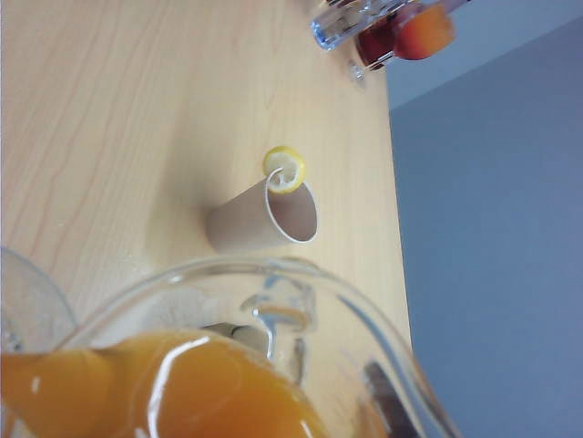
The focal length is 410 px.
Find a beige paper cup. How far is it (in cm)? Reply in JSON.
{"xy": [260, 219], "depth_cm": 35.8}
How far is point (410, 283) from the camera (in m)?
1.92
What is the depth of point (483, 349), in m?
1.58
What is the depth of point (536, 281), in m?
1.57
